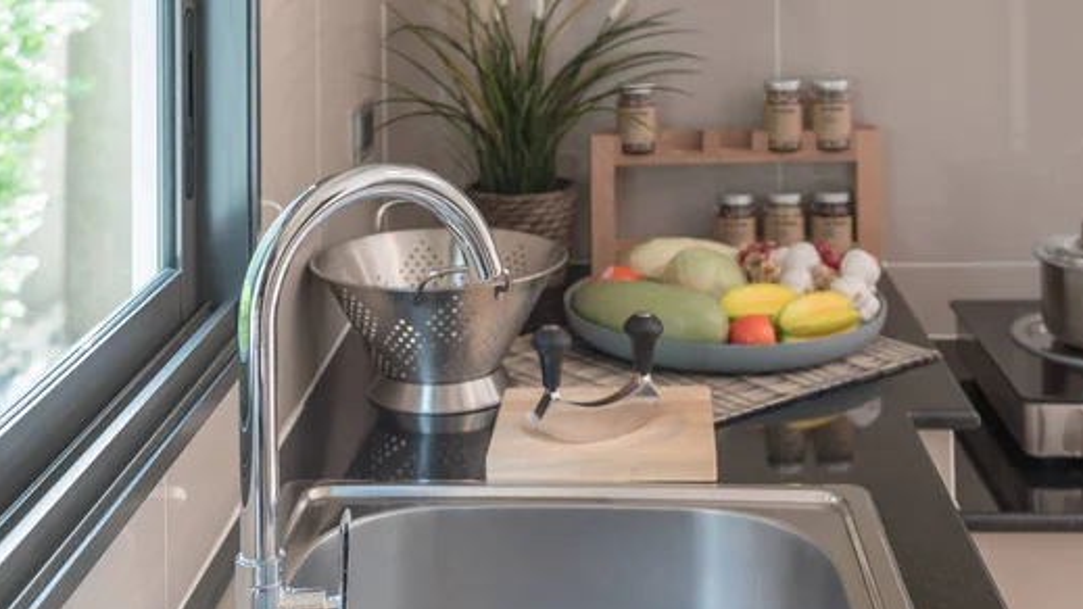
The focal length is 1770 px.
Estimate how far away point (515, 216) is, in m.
2.465
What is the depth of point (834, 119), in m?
2.472
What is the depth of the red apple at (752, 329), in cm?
199.3
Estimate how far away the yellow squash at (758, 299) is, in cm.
204.9
